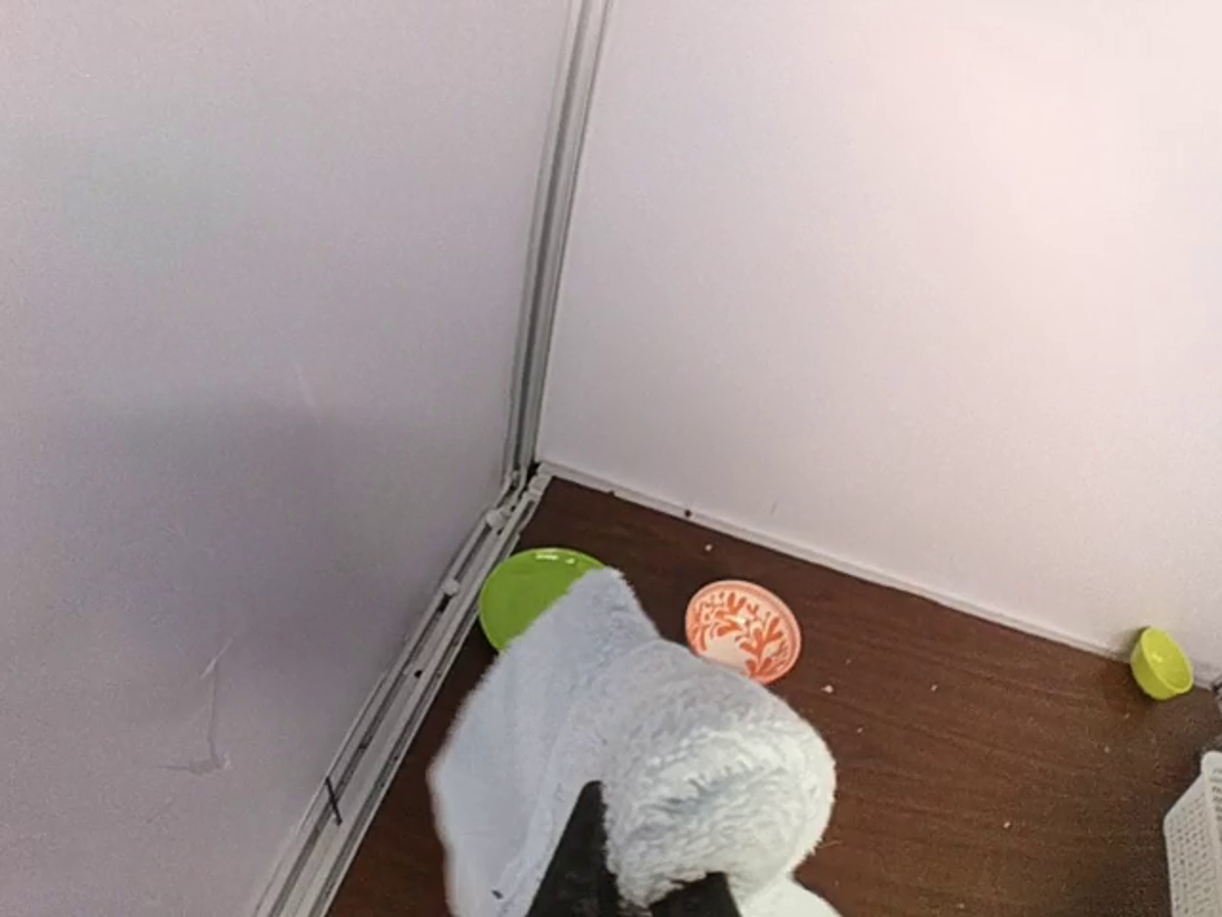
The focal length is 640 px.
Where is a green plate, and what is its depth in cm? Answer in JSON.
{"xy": [527, 581], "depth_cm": 63.4}
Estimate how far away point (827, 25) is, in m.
0.432
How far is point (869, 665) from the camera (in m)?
0.644
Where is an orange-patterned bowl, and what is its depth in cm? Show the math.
Position in the image: (739, 625)
Edges: (689, 602), (798, 652)
Apparent span = √((798 - 689)² + (652 - 602)²) = 120 px
Physical span ≈ 11.6 cm
Depth = focal length · physical span / apparent span = 640 · 11.6 / 120 = 61.9 cm
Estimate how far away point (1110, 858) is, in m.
0.485
